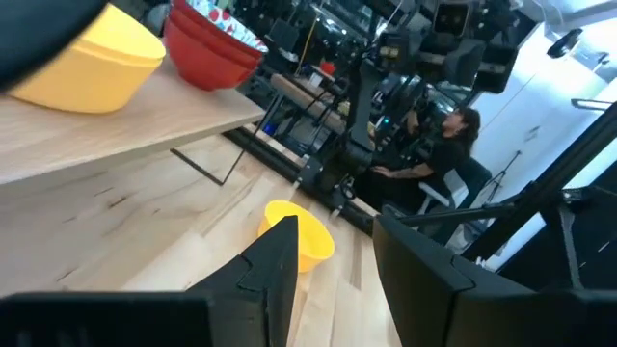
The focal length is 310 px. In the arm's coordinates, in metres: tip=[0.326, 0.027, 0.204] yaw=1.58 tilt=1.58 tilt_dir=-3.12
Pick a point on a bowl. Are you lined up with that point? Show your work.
Bowl: at (206, 70)
Where the gripper would land if lowered vertically: below the picture
Offset right in the picture: about -0.134 m
Offset up in the picture: about 0.262 m
Picture right, in the arm's axes = (cos(yaw), sin(yaw)) = (cos(1.58), sin(1.58)) = (-0.009, 1.000)
Picture up, in the arm's axes = (-sin(yaw), cos(yaw)) = (-1.000, -0.009)
Move = offset right * picture right + offset up * picture up = -0.134 * (-0.009, 1.000) + 0.262 * (-1.000, -0.009) = (-0.261, -0.136) m
Target = tip + move = (0.326, 0.027) + (-0.261, -0.136) = (0.065, -0.109) m
Distance to move = sqrt((-0.261)^2 + (-0.136)^2) = 0.294 m
Lined up (within 0.02 m)? 0.294 >= 0.02, so no
